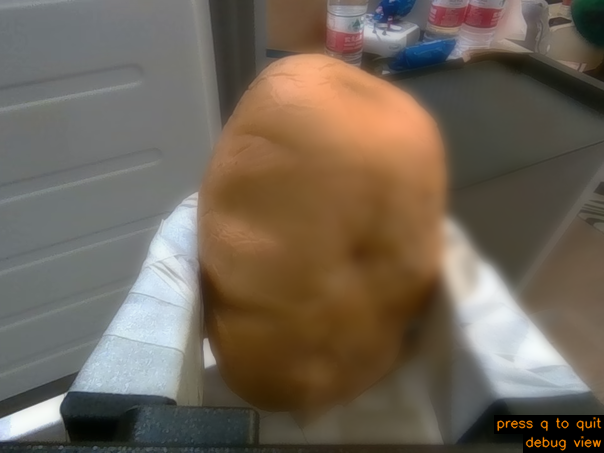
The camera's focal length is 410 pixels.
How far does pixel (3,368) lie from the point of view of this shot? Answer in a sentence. Relative to the camera, pixel (3,368) sits at a depth of 30.5cm.
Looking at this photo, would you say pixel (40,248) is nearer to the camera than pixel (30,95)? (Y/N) N
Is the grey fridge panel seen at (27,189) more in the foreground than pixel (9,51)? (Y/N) N
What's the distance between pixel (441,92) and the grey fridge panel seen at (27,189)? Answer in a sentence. A straight line from pixel (441,92) to the grey fridge panel seen at (27,189) would be 68.1cm long.
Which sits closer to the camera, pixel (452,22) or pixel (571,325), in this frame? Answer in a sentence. Out of pixel (452,22) and pixel (571,325), closest to the camera is pixel (452,22).
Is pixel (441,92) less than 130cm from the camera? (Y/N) Y
